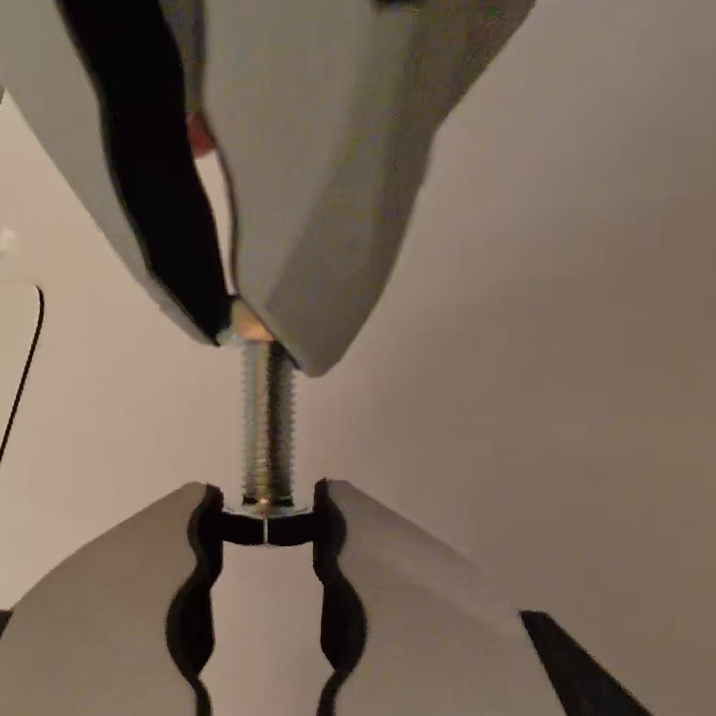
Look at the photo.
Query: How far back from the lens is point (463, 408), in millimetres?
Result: 178mm
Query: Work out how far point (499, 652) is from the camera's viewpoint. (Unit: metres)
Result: 0.085m
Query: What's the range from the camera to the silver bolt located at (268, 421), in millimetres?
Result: 119mm
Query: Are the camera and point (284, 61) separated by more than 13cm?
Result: no
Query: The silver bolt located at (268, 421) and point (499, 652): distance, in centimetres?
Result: 5.4cm
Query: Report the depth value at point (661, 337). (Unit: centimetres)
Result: 15.5cm
